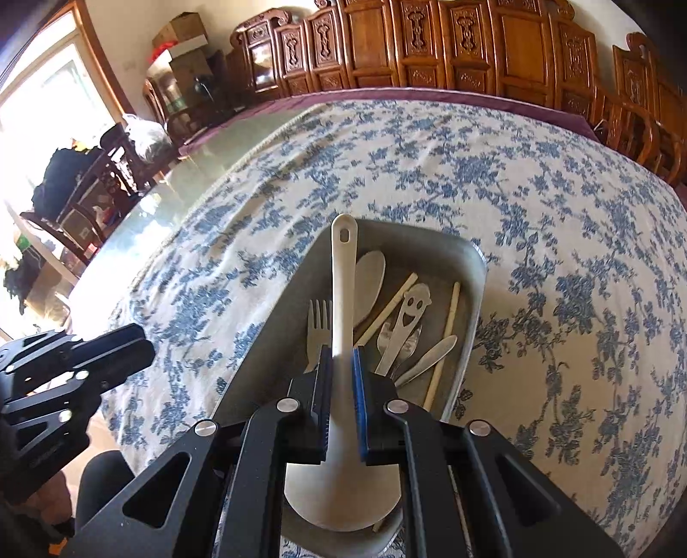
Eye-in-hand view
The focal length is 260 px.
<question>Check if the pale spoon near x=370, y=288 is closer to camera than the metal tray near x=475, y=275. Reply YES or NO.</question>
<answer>NO</answer>
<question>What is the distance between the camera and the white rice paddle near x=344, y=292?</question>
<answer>5.7 in</answer>
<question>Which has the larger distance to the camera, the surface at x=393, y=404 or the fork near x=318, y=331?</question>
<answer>the fork near x=318, y=331</answer>
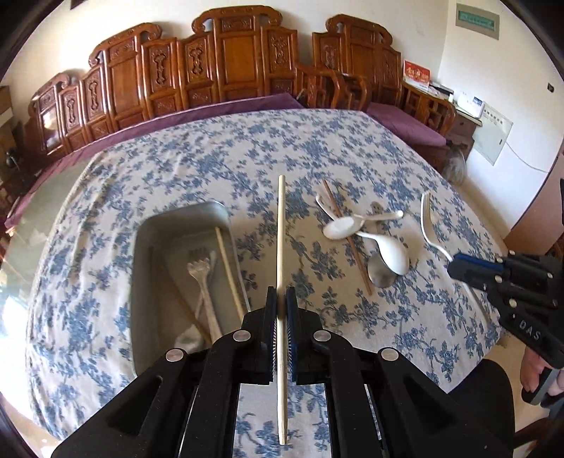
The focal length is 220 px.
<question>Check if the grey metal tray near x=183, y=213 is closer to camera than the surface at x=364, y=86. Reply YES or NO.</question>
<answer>YES</answer>
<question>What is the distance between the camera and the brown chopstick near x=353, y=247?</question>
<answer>11.1 in</answer>
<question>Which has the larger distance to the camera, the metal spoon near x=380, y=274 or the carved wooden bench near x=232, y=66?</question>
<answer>the carved wooden bench</answer>
